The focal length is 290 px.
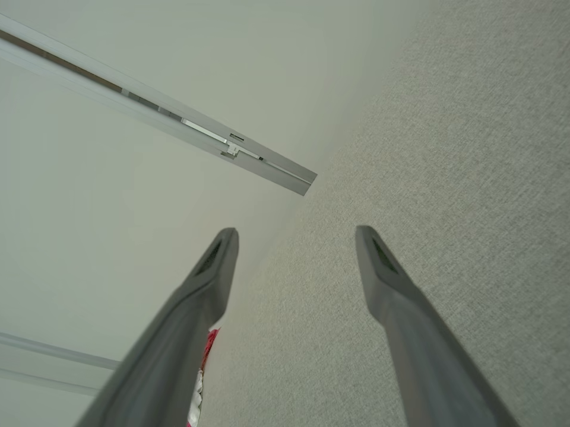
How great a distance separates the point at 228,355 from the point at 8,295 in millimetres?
935

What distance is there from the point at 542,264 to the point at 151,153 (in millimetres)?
765

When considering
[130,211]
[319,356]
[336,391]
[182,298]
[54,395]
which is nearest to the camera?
[182,298]

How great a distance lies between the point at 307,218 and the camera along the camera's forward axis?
0.410 m

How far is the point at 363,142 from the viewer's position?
0.355m

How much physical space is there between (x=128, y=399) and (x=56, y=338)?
4.380ft

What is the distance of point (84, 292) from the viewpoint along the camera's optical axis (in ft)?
3.070

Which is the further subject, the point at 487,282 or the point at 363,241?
the point at 487,282

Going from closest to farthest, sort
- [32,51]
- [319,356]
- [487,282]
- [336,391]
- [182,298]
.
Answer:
[182,298]
[487,282]
[336,391]
[319,356]
[32,51]

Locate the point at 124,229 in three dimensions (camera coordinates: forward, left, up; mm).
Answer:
(831, 456, -45)

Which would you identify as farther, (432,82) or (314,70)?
(314,70)

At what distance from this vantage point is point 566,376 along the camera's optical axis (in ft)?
0.392

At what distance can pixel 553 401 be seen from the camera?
0.120 meters

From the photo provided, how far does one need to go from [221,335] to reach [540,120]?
565 mm

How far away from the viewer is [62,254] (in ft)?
2.823

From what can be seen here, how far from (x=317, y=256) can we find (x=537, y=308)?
21.2cm

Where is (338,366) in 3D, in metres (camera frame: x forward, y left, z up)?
(0.235, -0.044, -0.124)

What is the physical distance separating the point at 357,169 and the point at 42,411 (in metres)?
1.575

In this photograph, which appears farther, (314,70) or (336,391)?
(314,70)

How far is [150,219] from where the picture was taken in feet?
2.687

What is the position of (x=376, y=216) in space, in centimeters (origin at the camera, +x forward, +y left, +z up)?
(26.8, -8.4, -0.3)

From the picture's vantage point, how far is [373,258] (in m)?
0.091

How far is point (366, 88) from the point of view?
67.9cm
